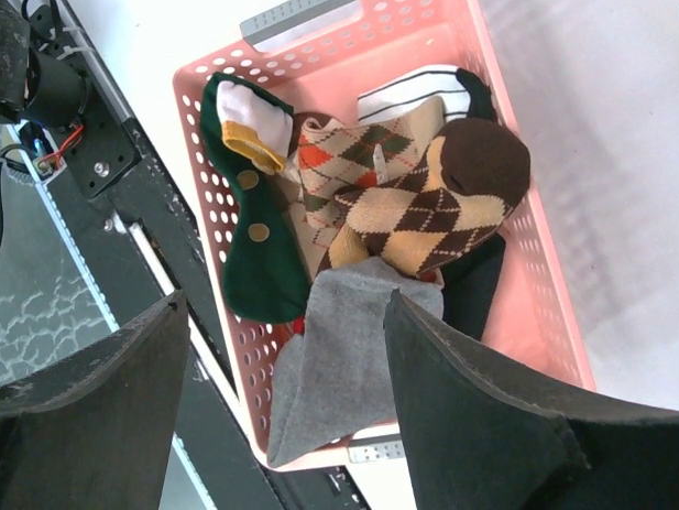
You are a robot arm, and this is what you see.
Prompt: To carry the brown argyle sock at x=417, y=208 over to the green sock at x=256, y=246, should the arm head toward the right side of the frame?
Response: no

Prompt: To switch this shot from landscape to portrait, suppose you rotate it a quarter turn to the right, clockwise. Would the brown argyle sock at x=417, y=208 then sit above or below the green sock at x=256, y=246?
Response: below

